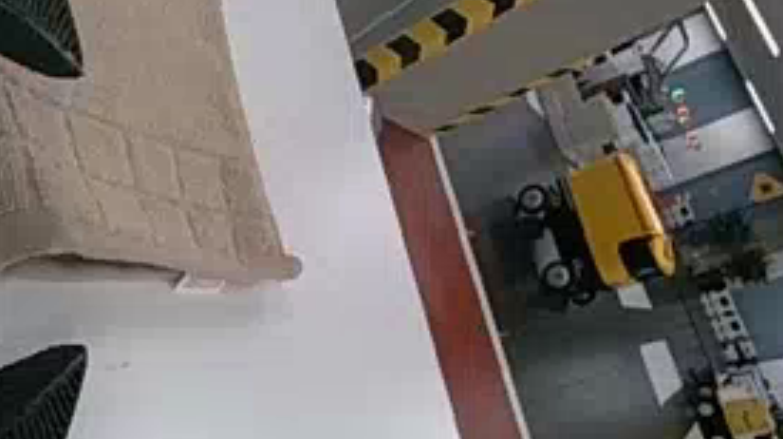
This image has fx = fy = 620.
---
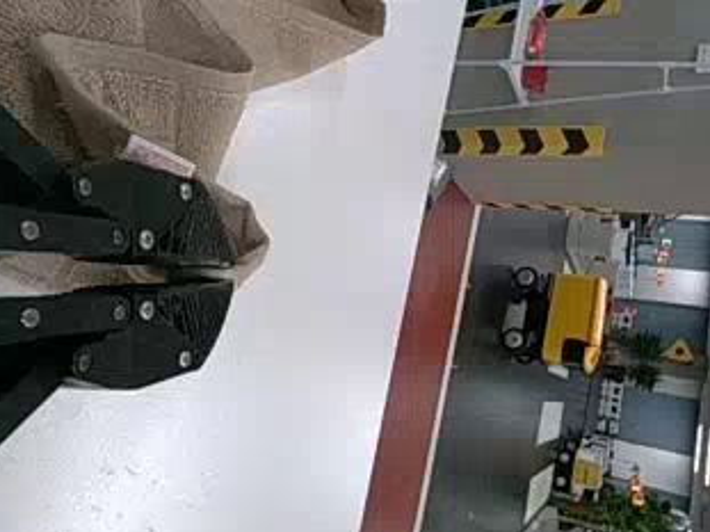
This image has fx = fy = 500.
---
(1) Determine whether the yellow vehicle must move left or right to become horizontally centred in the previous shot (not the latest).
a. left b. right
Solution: a.
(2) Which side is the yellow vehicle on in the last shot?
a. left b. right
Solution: b.
